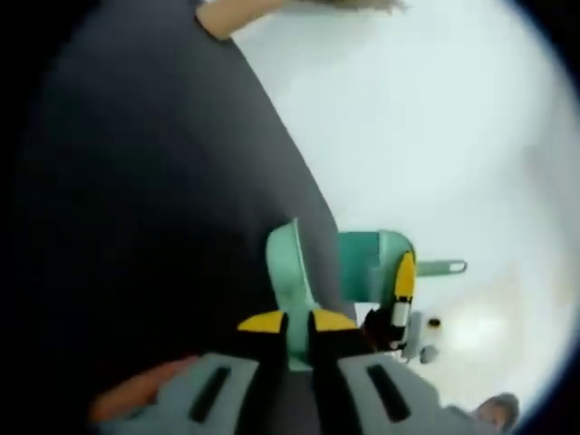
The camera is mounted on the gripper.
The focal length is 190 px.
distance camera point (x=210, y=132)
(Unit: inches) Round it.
6 inches
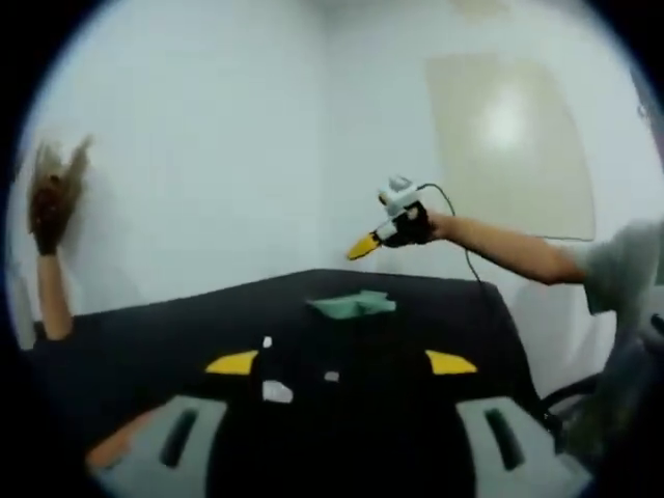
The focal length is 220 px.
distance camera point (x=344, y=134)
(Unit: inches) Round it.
33 inches
